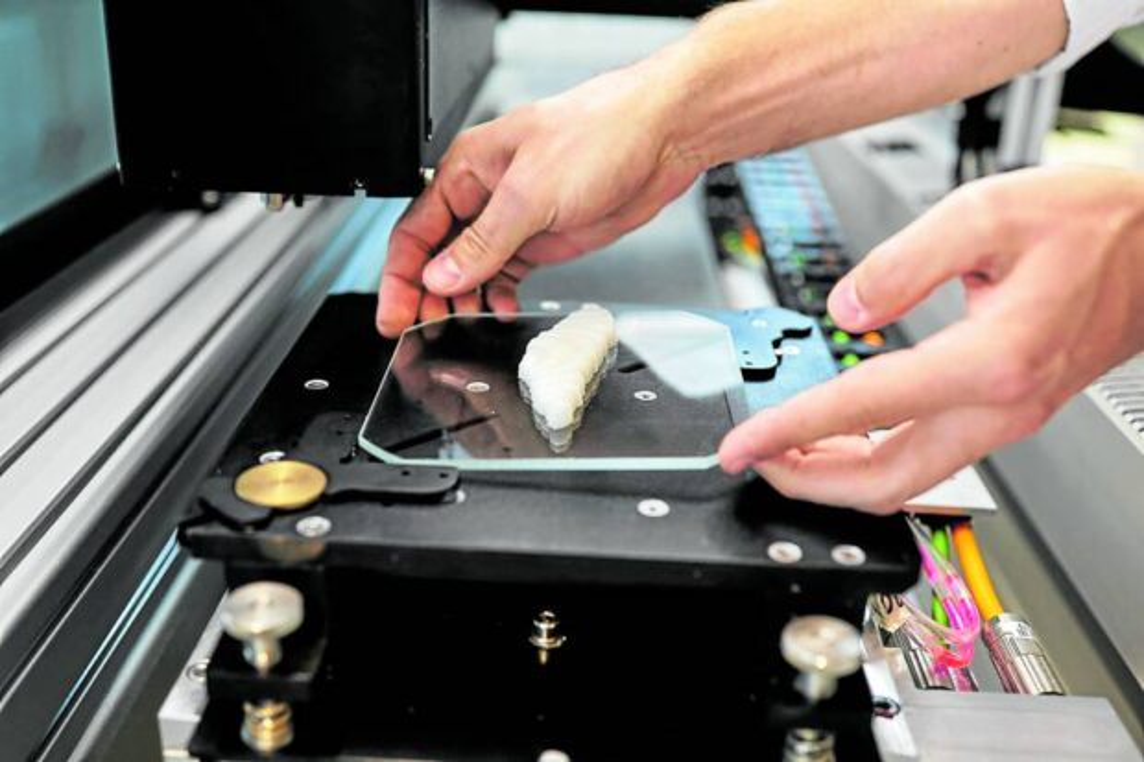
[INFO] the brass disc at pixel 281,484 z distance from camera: 64.6 cm.
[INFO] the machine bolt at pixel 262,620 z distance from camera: 61.0 cm.
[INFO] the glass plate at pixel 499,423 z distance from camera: 70.8 cm.
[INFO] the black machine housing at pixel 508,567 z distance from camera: 62.1 cm.
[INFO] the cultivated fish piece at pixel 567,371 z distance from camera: 71.4 cm.
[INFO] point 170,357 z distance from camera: 85.0 cm.
